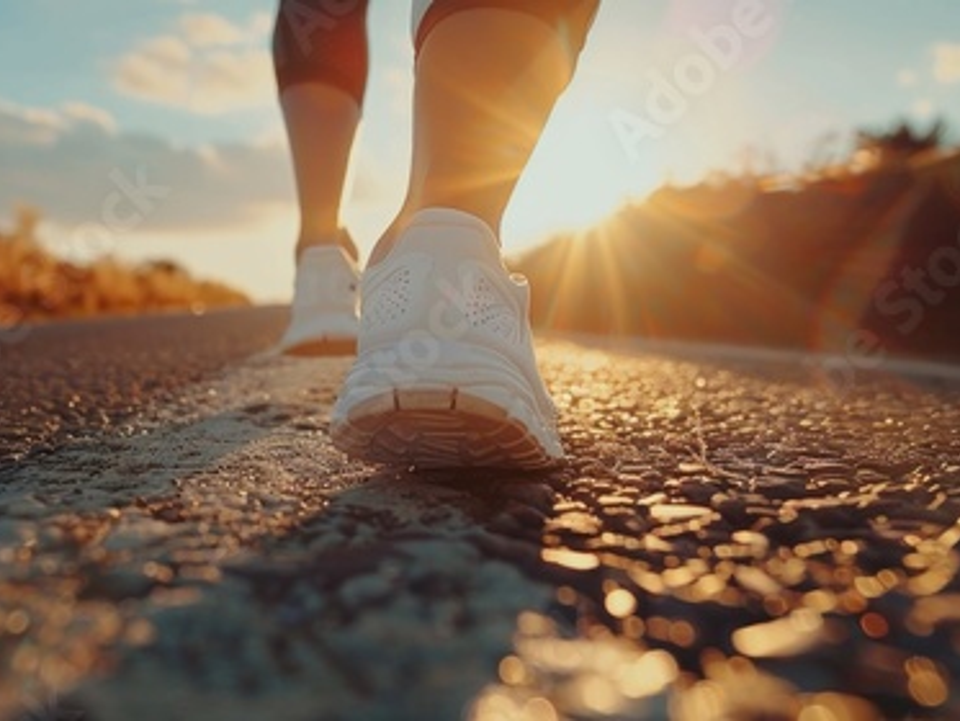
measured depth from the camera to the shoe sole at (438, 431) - 53.7 cm
